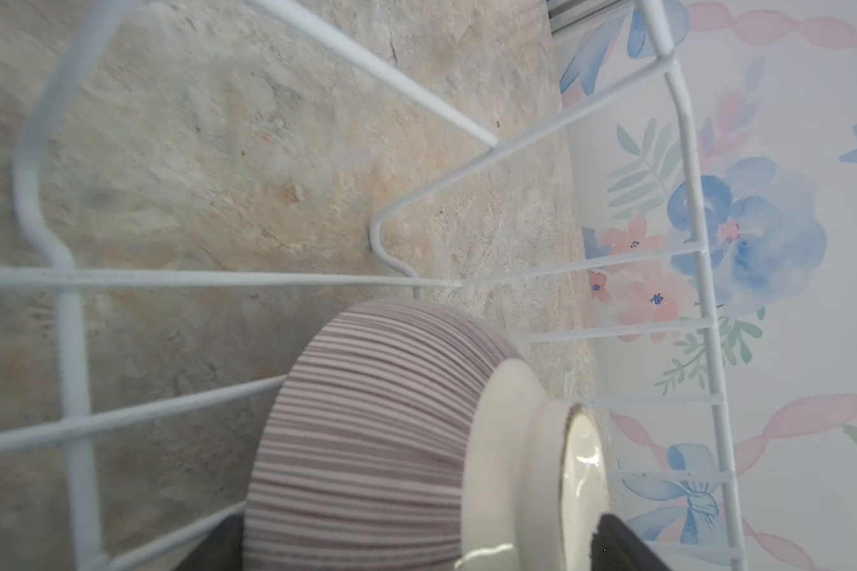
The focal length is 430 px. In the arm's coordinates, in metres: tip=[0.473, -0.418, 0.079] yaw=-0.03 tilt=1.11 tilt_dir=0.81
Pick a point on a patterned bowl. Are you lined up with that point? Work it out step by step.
Patterned bowl: pixel (426, 496)
Going straight down, the gripper lands at: (419, 540)
Offset right in the picture ≈ -0.006 m
Offset up in the picture ≈ 0.010 m
Picture right, in the arm's axes = (cos(yaw), sin(yaw)) = (cos(-0.03), sin(-0.03)) = (1.000, -0.030)
Picture up, in the arm's axes = (-sin(yaw), cos(yaw)) = (0.030, 1.000)
Move = offset right × picture right + offset up × picture up = -0.006 × (1.000, -0.030) + 0.010 × (0.030, 1.000) = (-0.006, 0.010) m
New position = tip + move = (0.473, -0.418) + (-0.006, 0.010) = (0.467, -0.408) m
Length of the move = √((-0.006)² + 0.010²) = 0.012 m
Lined up (within 0.02 m)? 0.012 < 0.02, so yes
